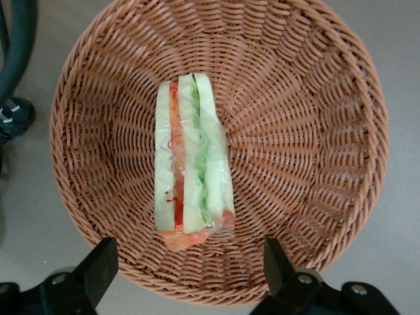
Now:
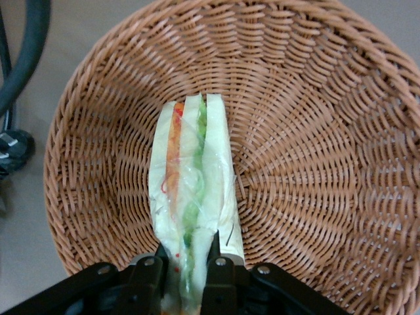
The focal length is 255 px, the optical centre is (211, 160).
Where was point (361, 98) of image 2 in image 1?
[322, 70]
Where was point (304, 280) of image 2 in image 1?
[274, 225]
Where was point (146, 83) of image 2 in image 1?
[139, 54]
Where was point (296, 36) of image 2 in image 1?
[271, 16]
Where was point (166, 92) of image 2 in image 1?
[158, 63]
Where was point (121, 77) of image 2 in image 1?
[117, 49]
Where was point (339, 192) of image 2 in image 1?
[304, 151]
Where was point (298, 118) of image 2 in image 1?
[272, 88]
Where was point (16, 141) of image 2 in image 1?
[18, 107]
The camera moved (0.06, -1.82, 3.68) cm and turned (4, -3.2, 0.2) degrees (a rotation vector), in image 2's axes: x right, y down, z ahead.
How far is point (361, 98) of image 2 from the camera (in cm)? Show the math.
Match in image 1: (322, 70)
Lens distortion: small
Without the rotation = (322, 70) rotated by (-4, 3.2, -0.2) degrees = (336, 87)
Disparity in x = 336 - 361 = -25 px
Pixels from centre = 336 - 211 = 125 px
Depth = (focal length * move right - pixels from centre * move ahead) / disparity = (255 * 0.06 - 125 * 3.68) / (-25) = (15.3 - 460) / (-25) = -444.7 / (-25) = 17.8 cm
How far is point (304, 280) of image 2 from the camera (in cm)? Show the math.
Match in image 1: (274, 225)
Lens distortion: small
Without the rotation = (274, 225) rotated by (-4, 3.2, -0.2) degrees = (291, 245)
Disparity in y = 245 - 280 = -35 px
Pixels from centre = 245 - 160 = 85 px
Depth = (focal length * move down - pixels from centre * move ahead) / disparity = (255 * (-1.82) - 85 * 3.68) / (-35) = (-464.1 - 312.8) / (-35) = -776.9 / (-35) = 22.2 cm
